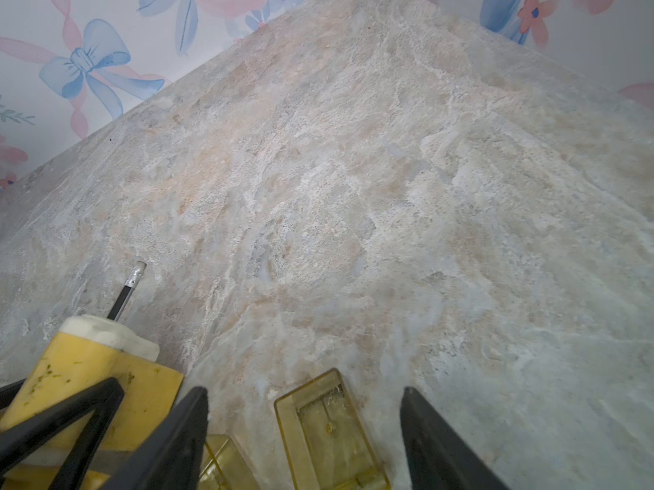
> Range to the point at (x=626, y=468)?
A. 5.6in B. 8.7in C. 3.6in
A
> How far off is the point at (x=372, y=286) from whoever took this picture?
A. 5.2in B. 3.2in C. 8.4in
C
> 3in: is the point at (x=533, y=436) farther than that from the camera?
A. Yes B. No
A
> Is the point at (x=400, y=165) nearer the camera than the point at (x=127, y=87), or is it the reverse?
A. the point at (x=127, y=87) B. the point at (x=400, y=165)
B
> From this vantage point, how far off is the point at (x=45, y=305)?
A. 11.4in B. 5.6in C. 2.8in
A
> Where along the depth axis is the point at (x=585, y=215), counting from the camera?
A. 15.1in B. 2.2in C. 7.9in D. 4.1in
C
